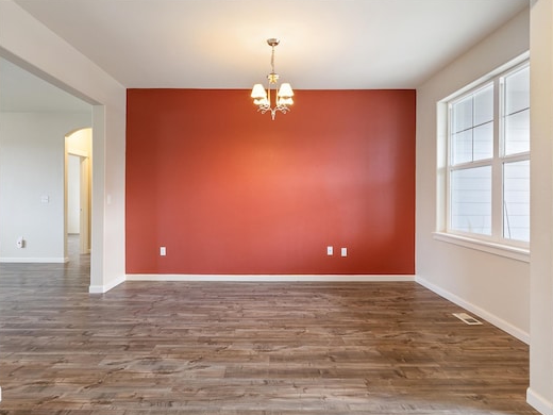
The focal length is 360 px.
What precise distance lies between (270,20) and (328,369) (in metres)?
2.87

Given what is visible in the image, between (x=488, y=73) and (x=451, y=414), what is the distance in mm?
3089

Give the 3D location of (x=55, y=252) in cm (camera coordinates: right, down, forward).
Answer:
(-415, 85, 661)

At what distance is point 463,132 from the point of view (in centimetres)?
433

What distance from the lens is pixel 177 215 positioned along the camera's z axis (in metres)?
5.22

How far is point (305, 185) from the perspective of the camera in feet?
17.2

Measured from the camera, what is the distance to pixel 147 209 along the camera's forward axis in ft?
17.1

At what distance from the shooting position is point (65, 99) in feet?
18.4

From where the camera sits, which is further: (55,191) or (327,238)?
(55,191)

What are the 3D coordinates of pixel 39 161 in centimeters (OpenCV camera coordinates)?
(-449, -88, 665)

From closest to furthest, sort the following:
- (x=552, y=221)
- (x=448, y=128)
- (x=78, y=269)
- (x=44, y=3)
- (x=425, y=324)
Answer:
(x=552, y=221) < (x=44, y=3) < (x=425, y=324) < (x=448, y=128) < (x=78, y=269)

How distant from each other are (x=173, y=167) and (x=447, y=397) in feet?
14.1

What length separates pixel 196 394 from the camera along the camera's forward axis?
2.25 metres

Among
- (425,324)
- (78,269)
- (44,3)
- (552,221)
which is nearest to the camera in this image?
(552,221)

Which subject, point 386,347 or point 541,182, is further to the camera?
point 386,347

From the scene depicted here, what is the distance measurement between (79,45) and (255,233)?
314cm

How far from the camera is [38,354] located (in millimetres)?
2772

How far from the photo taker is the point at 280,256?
5266 mm

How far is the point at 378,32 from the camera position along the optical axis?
11.0 feet

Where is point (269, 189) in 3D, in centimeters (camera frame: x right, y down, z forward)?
(-11, -26, 524)

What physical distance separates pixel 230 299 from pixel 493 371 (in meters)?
2.74

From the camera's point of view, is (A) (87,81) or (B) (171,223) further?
(B) (171,223)

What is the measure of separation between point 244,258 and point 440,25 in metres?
3.70
